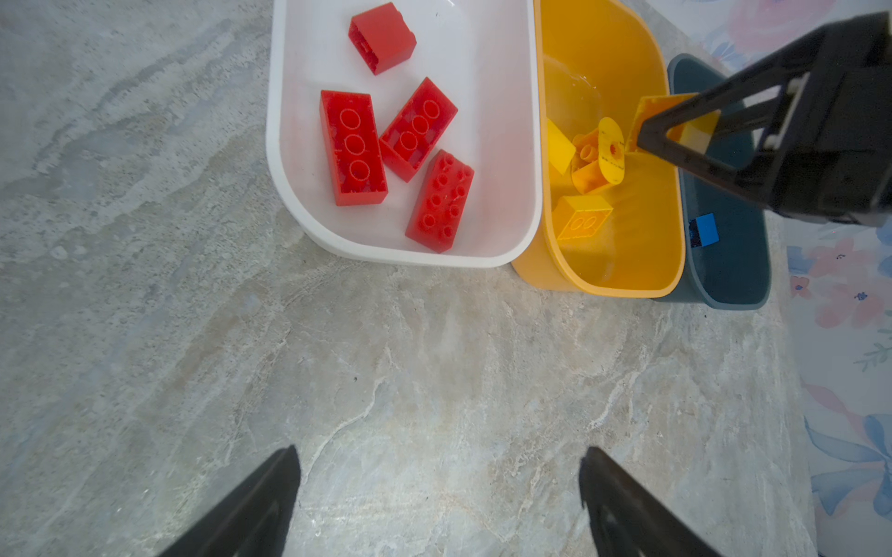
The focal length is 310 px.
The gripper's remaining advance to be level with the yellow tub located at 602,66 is 31.9 centimetres.
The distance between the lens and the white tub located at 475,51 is 27.1 centimetres.
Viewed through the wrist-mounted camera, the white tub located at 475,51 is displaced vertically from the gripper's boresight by 13.7 centimetres up.
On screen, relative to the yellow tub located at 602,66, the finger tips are lower.
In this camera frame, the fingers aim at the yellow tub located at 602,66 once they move up.
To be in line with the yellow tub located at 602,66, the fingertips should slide 17.3 centimetres to the right.
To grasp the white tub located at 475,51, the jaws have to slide right.
